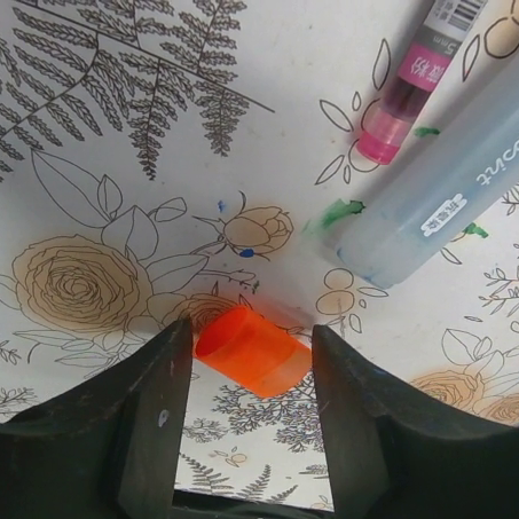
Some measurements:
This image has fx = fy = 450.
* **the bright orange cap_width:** 2.2 centimeters
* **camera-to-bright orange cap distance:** 14.0 centimeters
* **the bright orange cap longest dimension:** 3.4 centimeters
